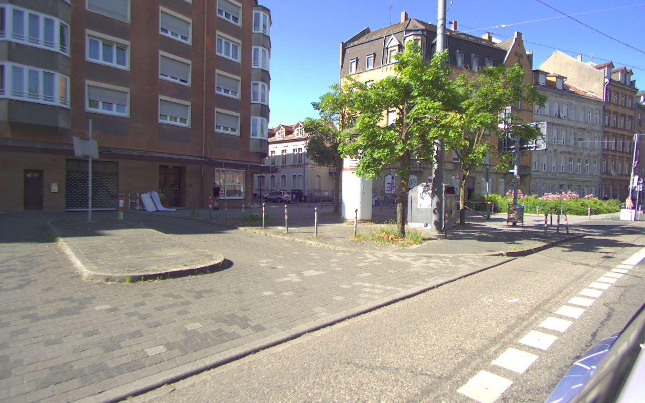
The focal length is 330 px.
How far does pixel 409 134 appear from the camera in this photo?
11.6m

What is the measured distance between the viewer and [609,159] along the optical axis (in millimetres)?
48533

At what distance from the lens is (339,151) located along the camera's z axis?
11193 mm

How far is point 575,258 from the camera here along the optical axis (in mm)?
8479

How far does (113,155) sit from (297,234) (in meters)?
13.0

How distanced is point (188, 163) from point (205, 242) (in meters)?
14.7

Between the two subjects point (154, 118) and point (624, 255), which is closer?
point (624, 255)

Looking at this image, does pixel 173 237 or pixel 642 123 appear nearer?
pixel 173 237

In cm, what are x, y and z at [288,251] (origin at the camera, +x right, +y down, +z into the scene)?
(-75, 131, 839)

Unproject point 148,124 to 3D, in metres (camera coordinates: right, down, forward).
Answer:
(-10.44, -4.36, 20.59)

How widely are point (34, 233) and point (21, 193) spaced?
9546 mm

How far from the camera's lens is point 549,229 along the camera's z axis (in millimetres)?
14444

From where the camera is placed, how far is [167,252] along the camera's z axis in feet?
24.1

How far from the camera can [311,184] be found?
4469cm

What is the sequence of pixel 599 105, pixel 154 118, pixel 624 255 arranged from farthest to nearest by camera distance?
pixel 599 105 > pixel 154 118 > pixel 624 255

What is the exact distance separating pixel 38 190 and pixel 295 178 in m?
30.8

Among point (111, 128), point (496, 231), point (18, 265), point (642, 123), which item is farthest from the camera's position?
point (642, 123)

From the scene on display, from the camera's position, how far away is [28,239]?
29.8 feet

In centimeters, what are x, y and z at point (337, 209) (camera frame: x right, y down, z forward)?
(115, 68, 1965)

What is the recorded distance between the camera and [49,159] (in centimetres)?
1759

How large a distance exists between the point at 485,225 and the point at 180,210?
55.5 feet

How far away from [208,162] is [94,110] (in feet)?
22.0

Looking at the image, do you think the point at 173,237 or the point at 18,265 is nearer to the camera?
the point at 18,265
